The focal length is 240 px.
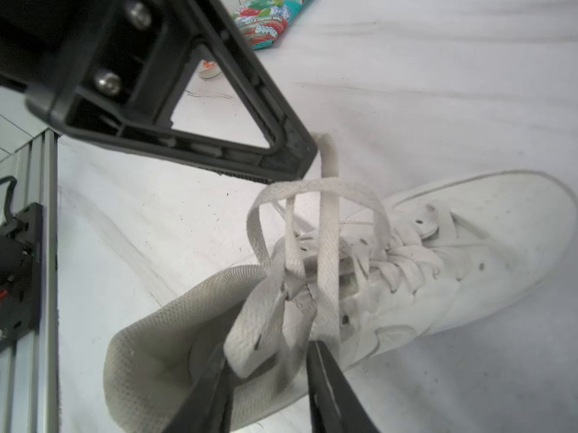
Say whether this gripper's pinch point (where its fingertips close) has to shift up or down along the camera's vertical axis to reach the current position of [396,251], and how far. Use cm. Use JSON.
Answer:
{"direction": "up", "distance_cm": 3.4}

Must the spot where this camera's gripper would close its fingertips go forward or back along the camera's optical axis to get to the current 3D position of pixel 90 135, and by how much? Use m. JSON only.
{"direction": "back", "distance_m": 0.024}

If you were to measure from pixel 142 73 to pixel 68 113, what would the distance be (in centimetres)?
2.4

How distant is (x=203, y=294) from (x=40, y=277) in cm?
30.8

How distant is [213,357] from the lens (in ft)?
0.268

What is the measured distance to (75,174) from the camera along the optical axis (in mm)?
370

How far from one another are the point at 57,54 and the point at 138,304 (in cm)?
23.7

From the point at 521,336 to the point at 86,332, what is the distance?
37.5 centimetres

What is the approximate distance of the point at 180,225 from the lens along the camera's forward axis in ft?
0.899

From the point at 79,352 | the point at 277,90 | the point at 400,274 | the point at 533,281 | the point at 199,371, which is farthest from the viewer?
the point at 79,352

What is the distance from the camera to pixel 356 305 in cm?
10.4

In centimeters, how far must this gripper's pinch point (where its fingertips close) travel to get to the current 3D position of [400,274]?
6.6

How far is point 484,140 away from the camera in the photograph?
0.240 m

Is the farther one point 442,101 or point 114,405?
point 442,101

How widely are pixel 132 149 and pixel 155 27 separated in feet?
0.118

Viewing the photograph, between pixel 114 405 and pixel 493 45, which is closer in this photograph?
pixel 114 405

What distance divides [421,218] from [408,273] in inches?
2.01

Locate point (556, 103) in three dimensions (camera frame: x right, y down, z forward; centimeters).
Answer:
(24.2, -9.6, 24.1)

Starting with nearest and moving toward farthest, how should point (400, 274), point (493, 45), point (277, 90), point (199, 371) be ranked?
point (277, 90) → point (400, 274) → point (199, 371) → point (493, 45)

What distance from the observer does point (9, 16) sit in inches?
2.17

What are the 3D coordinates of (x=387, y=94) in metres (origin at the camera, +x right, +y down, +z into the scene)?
(0.113, -0.133, 0.293)

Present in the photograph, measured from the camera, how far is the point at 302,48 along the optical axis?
0.374m

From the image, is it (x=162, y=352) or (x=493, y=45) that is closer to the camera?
(x=162, y=352)

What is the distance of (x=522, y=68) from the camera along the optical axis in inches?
10.51

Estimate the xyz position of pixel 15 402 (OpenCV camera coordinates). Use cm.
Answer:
(-27.7, 17.6, 22.2)

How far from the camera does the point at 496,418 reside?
0.513 feet

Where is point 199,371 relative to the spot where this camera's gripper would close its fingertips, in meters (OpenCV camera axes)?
(-0.058, 0.055, 0.076)
